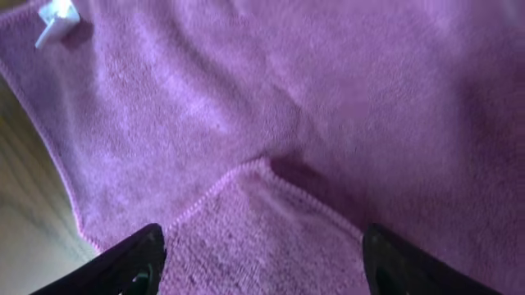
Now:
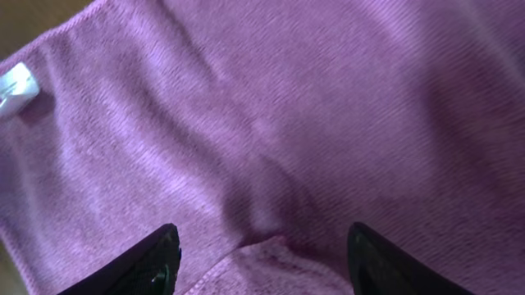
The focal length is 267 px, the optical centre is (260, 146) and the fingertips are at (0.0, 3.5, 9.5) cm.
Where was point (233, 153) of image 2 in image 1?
[248, 81]
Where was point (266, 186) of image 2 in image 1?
[275, 110]
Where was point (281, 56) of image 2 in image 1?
out of view
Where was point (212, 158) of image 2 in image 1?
[229, 83]
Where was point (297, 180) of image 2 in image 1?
[303, 109]
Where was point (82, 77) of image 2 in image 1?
[118, 7]
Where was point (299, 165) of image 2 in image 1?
[305, 96]
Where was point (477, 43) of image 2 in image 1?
out of view
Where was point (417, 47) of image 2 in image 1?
out of view
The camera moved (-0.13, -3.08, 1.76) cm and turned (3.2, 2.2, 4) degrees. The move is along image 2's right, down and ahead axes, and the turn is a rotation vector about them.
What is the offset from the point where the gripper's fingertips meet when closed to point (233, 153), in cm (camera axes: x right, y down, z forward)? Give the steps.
Same point in image 1: (248, 81)
Lens distortion: small
With the camera's turn undone = (248, 81) rotated by (-3.2, -2.2, -4) degrees = (234, 98)
Disparity in y = 98 - 153 = -55 px
Pixels from centre = 98 - 146 = -48 px
Depth = (focal length * move down - pixels from centre * move ahead) / disparity = (267 * (-3.08) - (-48) * 1.76) / (-55) = (-822.36 - (-84.48)) / (-55) = -737.88 / (-55) = 13.4 cm
Right of the camera = (x - centre x) * depth / focal length = (233 - 260) * 13.4 / 267 = -1.4 cm
Down from the camera = (y - centre y) * depth / focal length = (153 - 146) * 13.4 / 267 = 0.4 cm
Offset = (right, down, depth) - fingertips = (-1.4, 0.4, 13.4) - (0.0, 3.5, 9.5) = (-1.4, -3.1, 3.9) cm
Between the fingers? no
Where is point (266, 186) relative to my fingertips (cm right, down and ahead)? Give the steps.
Same point in image 1: (275, 110)
Lens distortion: small
With the camera's turn undone = (275, 110) rotated by (-3.2, -2.2, -4) degrees = (263, 125)
Disparity in y = 125 - 186 = -61 px
Pixels from centre = 125 - 146 = -21 px
Depth = (focal length * move down - pixels from centre * move ahead) / disparity = (267 * (-3.08) - (-21) * 1.76) / (-61) = (-822.36 - (-36.96)) / (-61) = -785.4 / (-61) = 12.9 cm
Right of the camera = (x - centre x) * depth / focal length = (266 - 260) * 12.9 / 267 = 0.3 cm
Down from the camera = (y - centre y) * depth / focal length = (186 - 146) * 12.9 / 267 = 1.9 cm
Offset = (right, down, depth) - fingertips = (0.3, 1.9, 12.9) - (0.0, 3.5, 9.5) = (0.3, -1.6, 3.4) cm
Between the fingers? no
